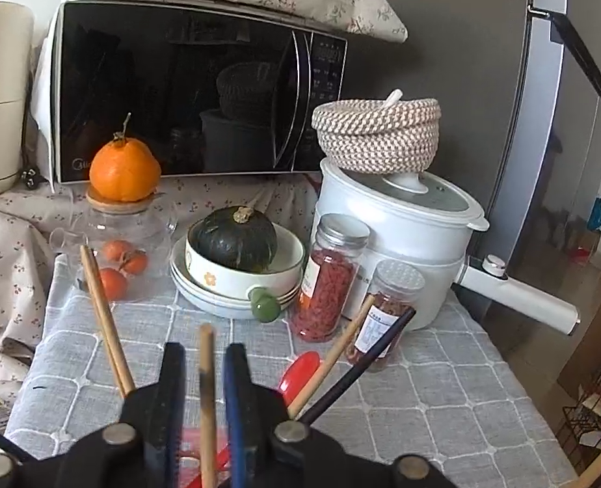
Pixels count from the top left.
Looking through the camera, the grey checked tablecloth @ (416, 432) is about 37.9 centimeters away.
The range from the camera to the woven basket @ (377, 133) is 46.7 centimeters.
Taking depth into account, point (195, 336) and the wooden chopstick @ (207, 432) are 33.1 centimeters apart.
The wooden chopstick @ (207, 432) and the grey fridge @ (448, 9) differ in depth, and the closer of them is the wooden chopstick.
Looking at point (300, 143) and point (349, 283), the camera sits closer to point (349, 283).
From the viewpoint of this photo, the dark green squash @ (235, 236) is 46.7 centimeters away.
As for point (190, 201) and point (195, 336), the farther away is point (190, 201).
The camera is separated from point (51, 343) by 35.9 centimeters.
